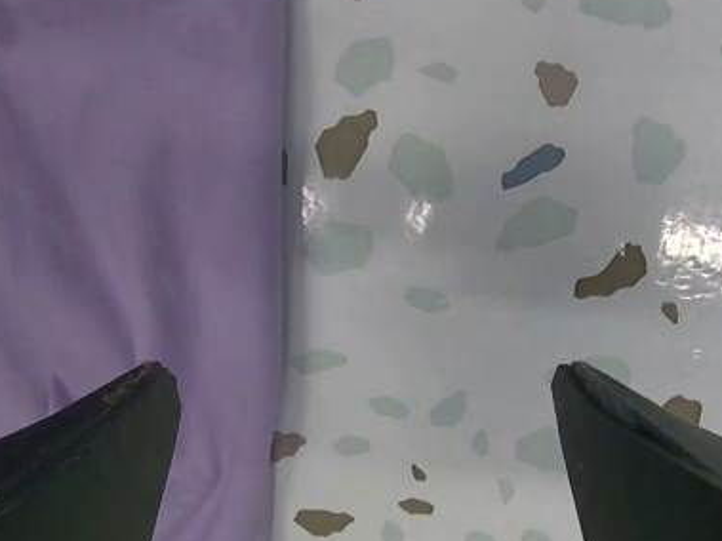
Is the separation between pixel <671, 120> and the camera under 30 centimetres? (yes/no)
Answer:
yes
Let me check the distance from pixel <454, 320> to pixel <244, 132>. Give it in cm. Use a full sentence.
Answer:
The distance of pixel <454, 320> from pixel <244, 132> is about 7.2 centimetres.
Work out how far pixel <671, 120> is from pixel <265, 136>. Give it in cm. Use a full sentence.
Answer:
The 3D distance between pixel <671, 120> and pixel <265, 136> comes to 9.4 centimetres.
What distance is pixel <265, 136> from the camera at in cm? Use a full sentence.
Answer:
The camera depth at pixel <265, 136> is 18.4 centimetres.
What is the depth value of pixel <244, 132> in cm? Use a full sentence.
Answer:
The estimated depth of pixel <244, 132> from the camera is 18.5 centimetres.
